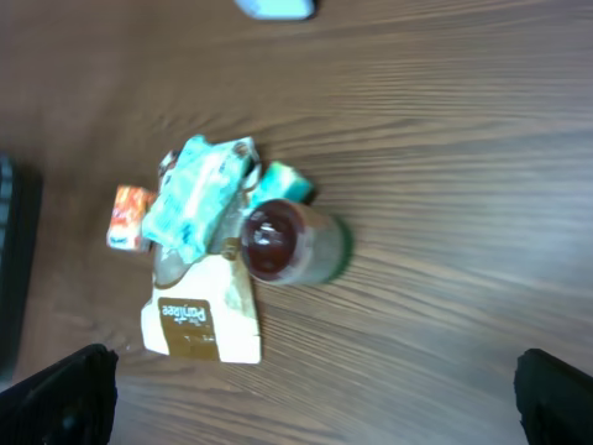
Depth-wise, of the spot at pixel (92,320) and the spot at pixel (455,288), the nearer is the spot at pixel (455,288).
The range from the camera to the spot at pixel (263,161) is 0.427 metres.
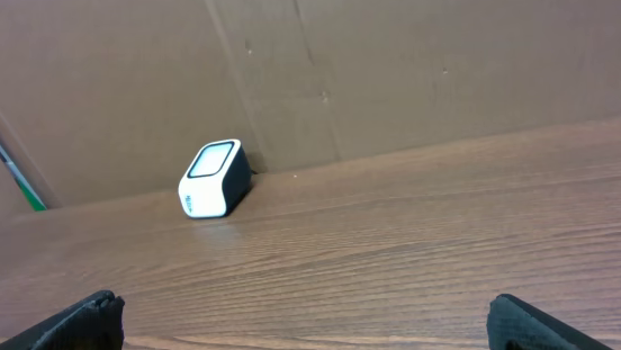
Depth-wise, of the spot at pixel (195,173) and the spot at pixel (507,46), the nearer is the spot at pixel (507,46).
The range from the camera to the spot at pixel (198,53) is 0.632 metres.
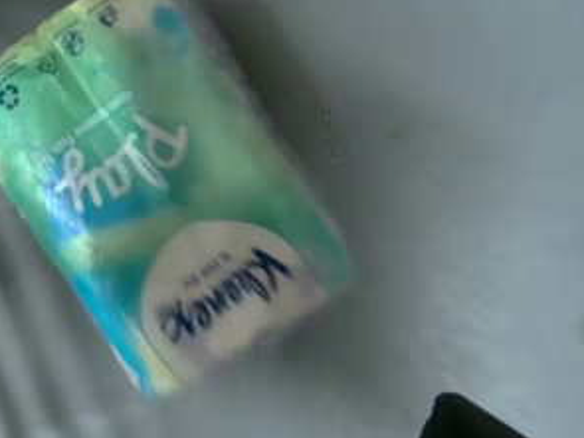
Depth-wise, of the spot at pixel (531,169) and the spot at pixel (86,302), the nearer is the spot at pixel (86,302).
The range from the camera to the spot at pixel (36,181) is 0.118 metres.
